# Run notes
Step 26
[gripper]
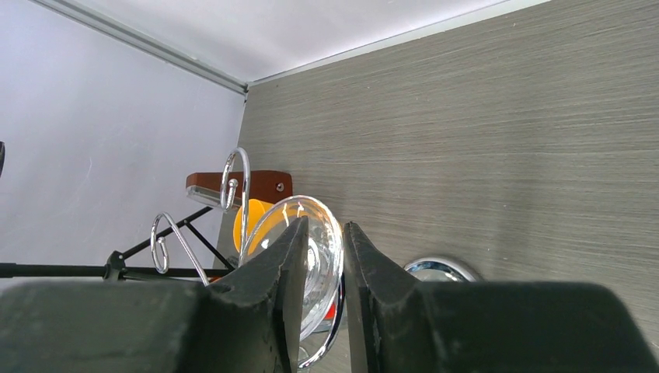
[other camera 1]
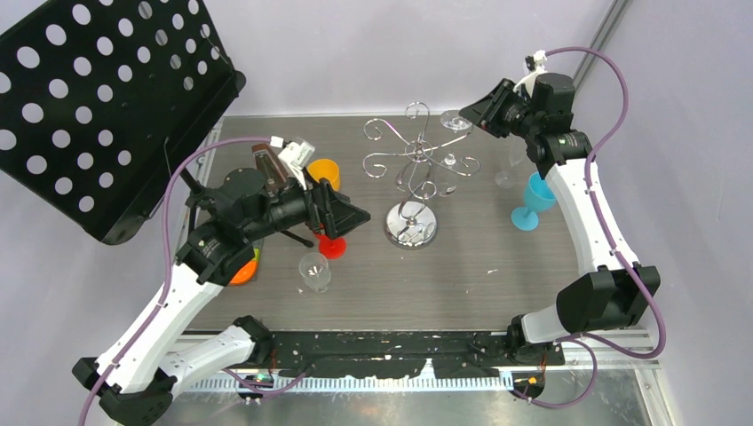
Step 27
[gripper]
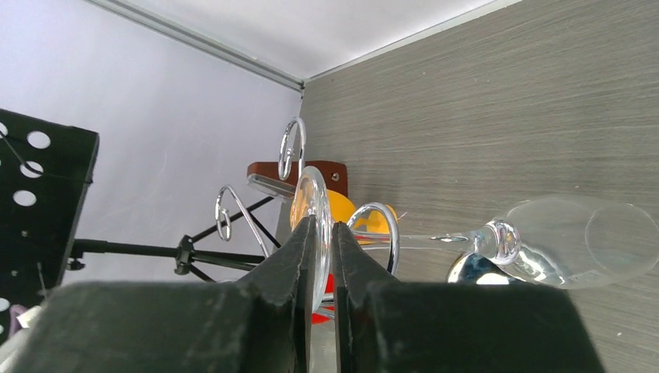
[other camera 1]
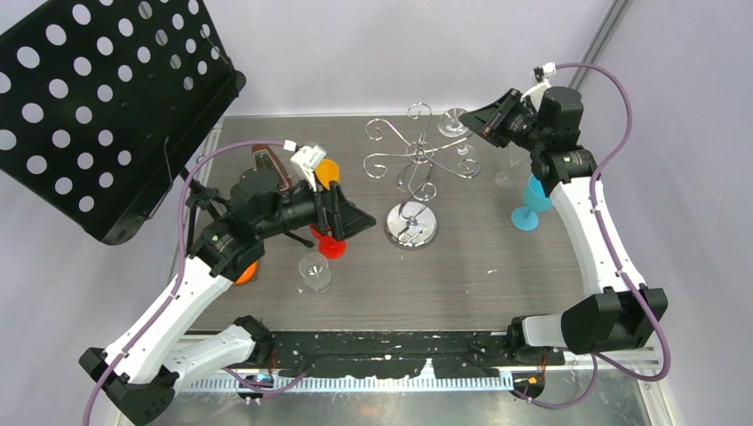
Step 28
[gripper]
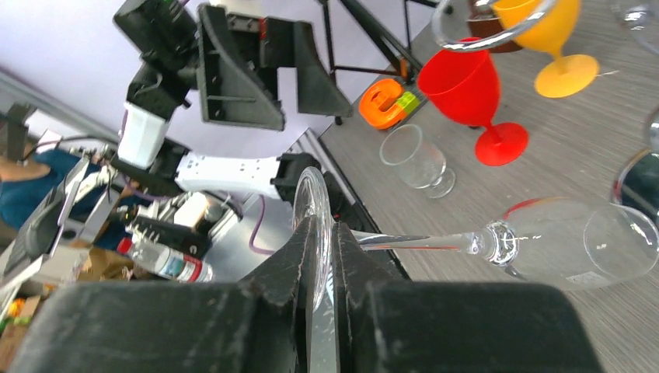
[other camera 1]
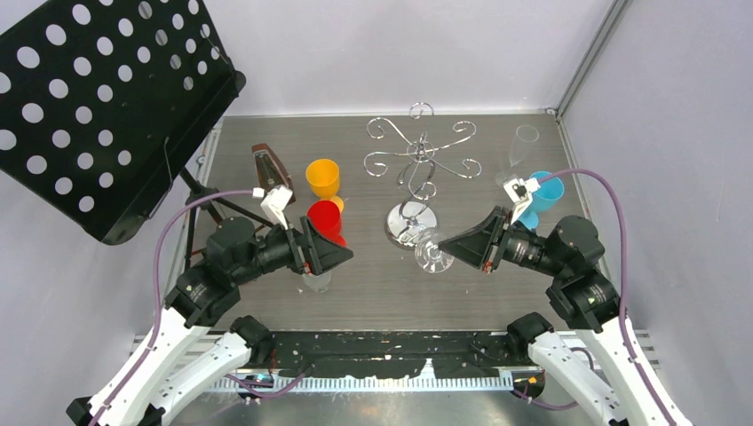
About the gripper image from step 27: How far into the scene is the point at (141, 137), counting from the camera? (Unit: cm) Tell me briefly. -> The point at (141, 137) sits about 76.7 cm away.
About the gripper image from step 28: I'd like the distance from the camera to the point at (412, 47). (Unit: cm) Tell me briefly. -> Looks like 76.3 cm.
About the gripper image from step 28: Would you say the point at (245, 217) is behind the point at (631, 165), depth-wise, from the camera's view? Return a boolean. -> True
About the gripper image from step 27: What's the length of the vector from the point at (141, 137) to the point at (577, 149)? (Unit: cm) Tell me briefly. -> Somewhere around 81.8 cm.
